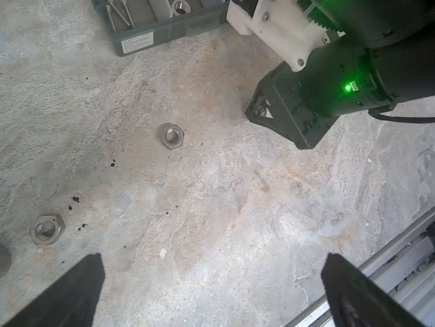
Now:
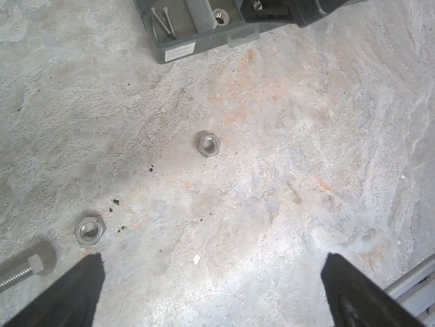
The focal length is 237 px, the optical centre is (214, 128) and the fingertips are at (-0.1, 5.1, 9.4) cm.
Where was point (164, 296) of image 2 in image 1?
[129, 292]
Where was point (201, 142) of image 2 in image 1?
[164, 134]
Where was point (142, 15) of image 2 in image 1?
[94, 5]
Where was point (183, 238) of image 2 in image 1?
[149, 232]
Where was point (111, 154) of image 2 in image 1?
[70, 150]
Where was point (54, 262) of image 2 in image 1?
[8, 265]
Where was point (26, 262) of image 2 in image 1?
out of view
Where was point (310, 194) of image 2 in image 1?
[278, 181]
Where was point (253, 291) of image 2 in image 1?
[222, 281]
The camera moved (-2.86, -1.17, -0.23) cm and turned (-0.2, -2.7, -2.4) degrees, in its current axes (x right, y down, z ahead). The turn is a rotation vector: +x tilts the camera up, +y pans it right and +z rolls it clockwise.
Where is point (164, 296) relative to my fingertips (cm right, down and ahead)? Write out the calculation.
In image 1: (129, 292)
Lens distortion: small
Without the rotation = (129, 292) rotated by (0.2, 2.7, 2.4) degrees = (135, 285)
Disparity in x = 135 - 164 = -29 px
Pixels from centre = 135 - 214 = -79 px
Depth = (focal length * move right - pixels from centre * move ahead) / disparity = (237 * (-2.86) - (-79) * (-0.23)) / (-29) = (-677.82 - 18.17) / (-29) = -695.99 / (-29) = 24.0 cm
Right of the camera: about -5.1 cm
Down from the camera: about 15.7 cm
From the fingertips = (right, down, depth) - fingertips = (-5.1, 15.7, 24.0) - (-0.1, 5.1, 9.4) = (-5.0, 10.6, 14.6) cm
Between the fingers? no
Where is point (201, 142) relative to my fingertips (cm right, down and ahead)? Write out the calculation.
In image 1: (164, 134)
Lens distortion: small
Without the rotation = (164, 134) rotated by (0.2, 2.7, 2.4) degrees = (175, 131)
Disparity in x = 175 - 201 = -26 px
Pixels from centre = 175 - 214 = -39 px
Depth = (focal length * move right - pixels from centre * move ahead) / disparity = (237 * (-2.86) - (-39) * (-0.23)) / (-26) = (-677.82 - 8.97) / (-26) = -686.79 / (-26) = 26.4 cm
Right of the camera: about -1.5 cm
Down from the camera: about 1.4 cm
From the fingertips = (right, down, depth) - fingertips = (-1.5, 1.4, 26.4) - (-0.1, 5.1, 9.4) = (-1.4, -3.7, 17.0) cm
Between the fingers? no
